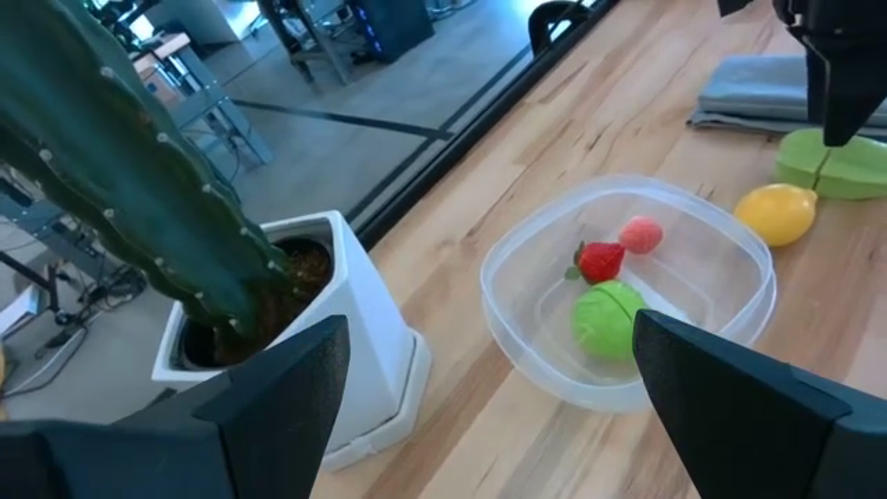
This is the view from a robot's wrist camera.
Position of the green ball w.r.t. the fingertips, camera axes x right, y down, z forward, in cm. Answer: [9.4, 1.5, 18.2]
If the gripper's fingertips are the origin and the axes are the camera's (x right, y down, z forward), what are the pink toy's coordinates in cm? Answer: [14.3, -3.7, 24.2]
Along the camera axes (x right, y down, z forward), how far is the lemon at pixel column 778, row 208 from the camera in each direction? Give signed values in cm. Answer: [22.8, -3.1, 30.6]
